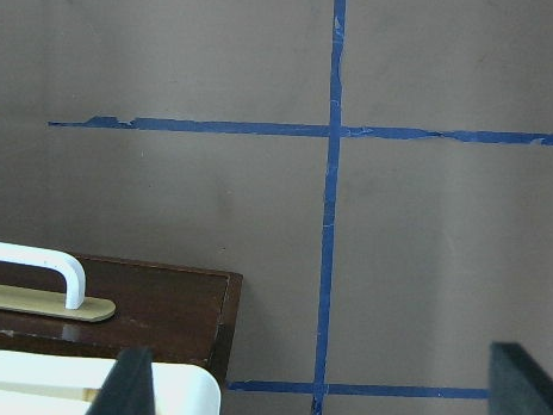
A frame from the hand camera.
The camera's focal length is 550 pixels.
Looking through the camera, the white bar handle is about 33.5 centimeters away.
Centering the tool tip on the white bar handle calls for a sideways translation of 14.6 centimeters to the left.
